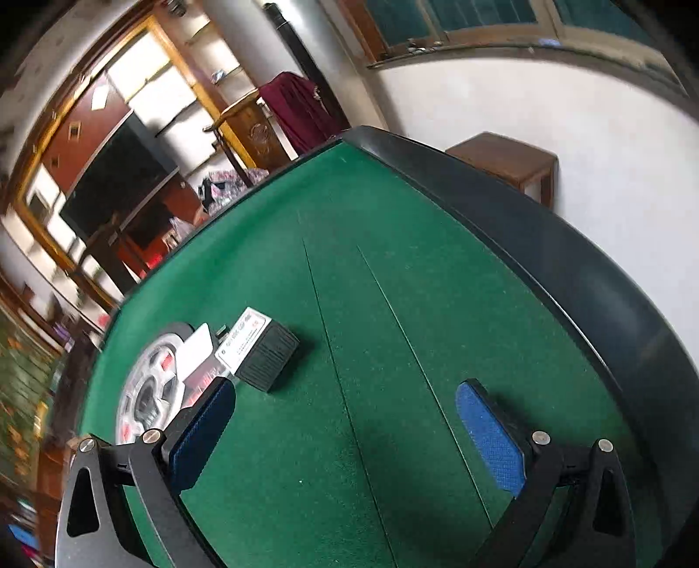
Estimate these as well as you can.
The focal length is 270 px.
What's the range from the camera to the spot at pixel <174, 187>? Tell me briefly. Looking through the camera, the spot at pixel <174, 187> is about 68 in away.
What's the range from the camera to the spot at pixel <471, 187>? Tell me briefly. Looking through the camera, the spot at pixel <471, 187> is about 9 in away.
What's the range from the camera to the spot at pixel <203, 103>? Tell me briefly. Looking through the camera, the spot at pixel <203, 103> is about 53 in away.
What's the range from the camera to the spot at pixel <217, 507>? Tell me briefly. Looking through the camera, the spot at pixel <217, 507> is about 5 in away.
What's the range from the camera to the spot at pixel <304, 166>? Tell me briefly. Looking through the camera, the spot at pixel <304, 166> is about 19 in away.
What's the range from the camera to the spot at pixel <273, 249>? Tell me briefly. Looking through the camera, the spot at pixel <273, 249> is about 12 in away.
